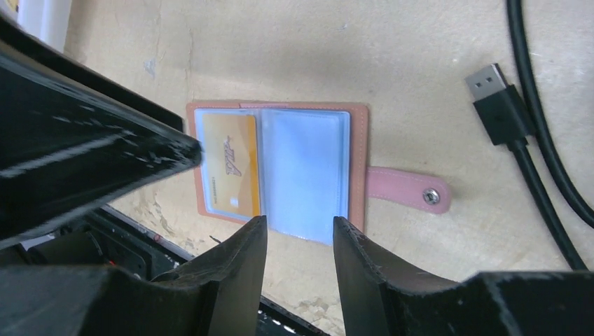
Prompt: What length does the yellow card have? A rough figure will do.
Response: approximately 9 centimetres

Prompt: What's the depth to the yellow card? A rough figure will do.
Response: approximately 24 centimetres

